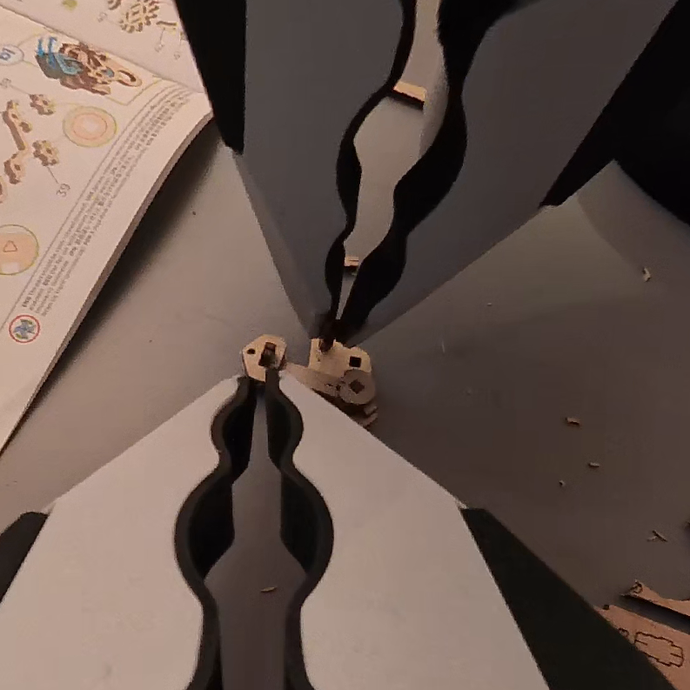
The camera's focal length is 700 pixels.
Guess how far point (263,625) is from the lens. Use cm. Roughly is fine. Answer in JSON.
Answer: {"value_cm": 16}
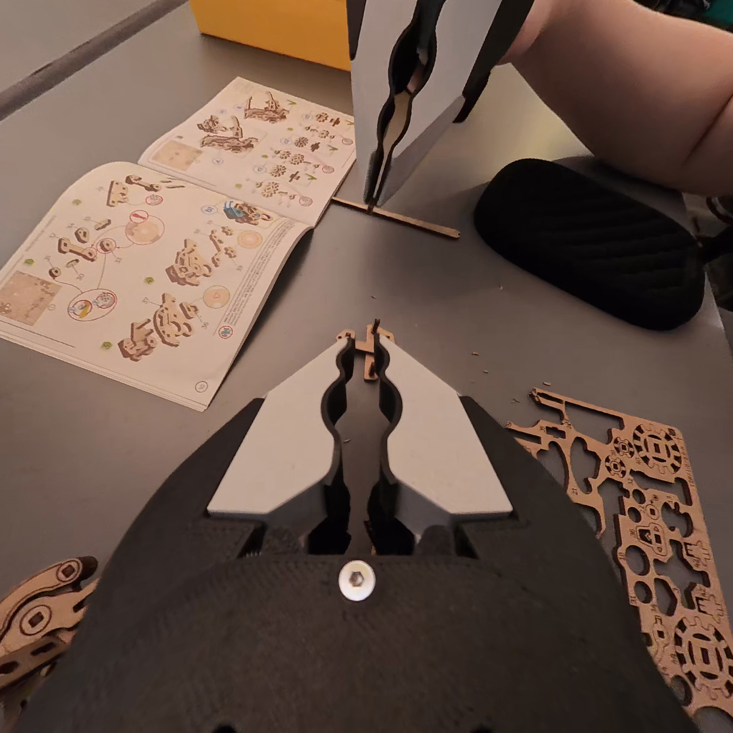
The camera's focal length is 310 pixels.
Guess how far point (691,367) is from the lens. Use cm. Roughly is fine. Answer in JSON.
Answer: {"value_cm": 22}
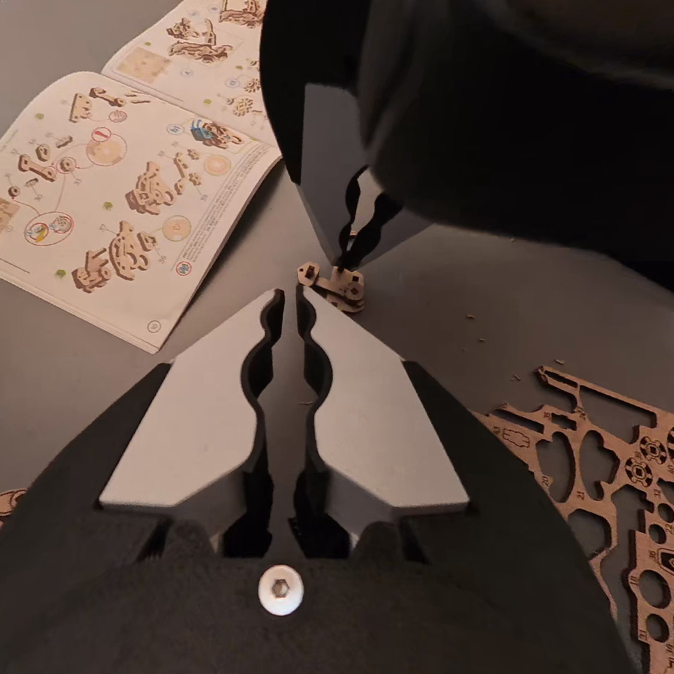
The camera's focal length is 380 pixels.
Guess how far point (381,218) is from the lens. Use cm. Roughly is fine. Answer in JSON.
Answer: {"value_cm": 16}
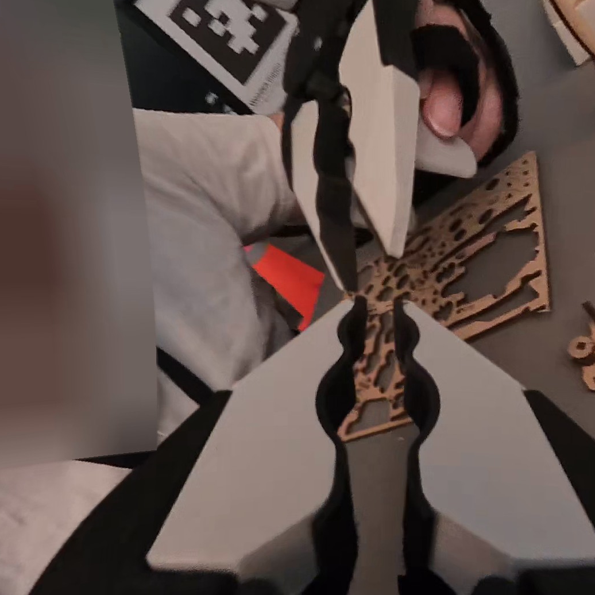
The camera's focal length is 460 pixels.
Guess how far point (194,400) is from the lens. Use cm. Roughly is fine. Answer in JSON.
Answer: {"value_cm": 37}
